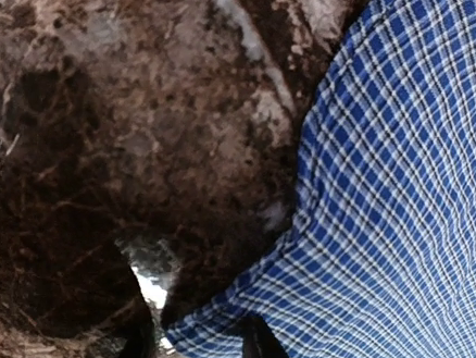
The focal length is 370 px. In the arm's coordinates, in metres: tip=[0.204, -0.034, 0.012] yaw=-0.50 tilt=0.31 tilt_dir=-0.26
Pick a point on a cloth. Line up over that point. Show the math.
Cloth: pixel (405, 280)
Going straight down, the gripper lands at: (201, 331)
Offset right in the image ≈ 0.077 m
Offset up in the image ≈ -0.008 m (as if seen from straight overhead; perspective puts the point's pixel above the landing spot)
Image right, in the arm's axes = (cos(yaw), sin(yaw)) = (cos(-0.50), sin(-0.50)) = (0.878, -0.479)
Image up, in the arm's axes = (-sin(yaw), cos(yaw)) = (0.479, 0.878)
Move = offset right × image right + offset up × image up = 0.077 × (0.878, -0.479) + (-0.008) × (0.479, 0.878) = (0.064, -0.044) m
New position = tip + move = (0.204, -0.034) + (0.064, -0.044) = (0.268, -0.078) m
Distance to move = √(0.064² + (-0.044)²) = 0.078 m
Lined up already (within 0.02 m)? 0.078 ≥ 0.02, so no
